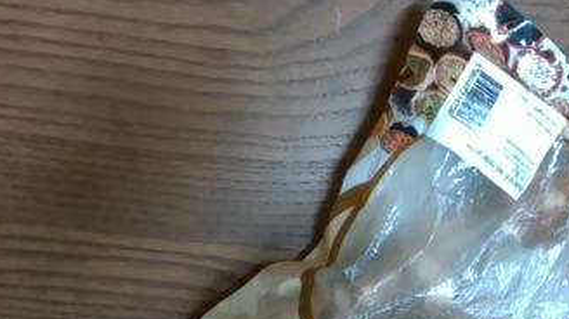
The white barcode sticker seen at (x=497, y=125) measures 46 mm across.
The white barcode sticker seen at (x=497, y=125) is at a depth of 221 mm.
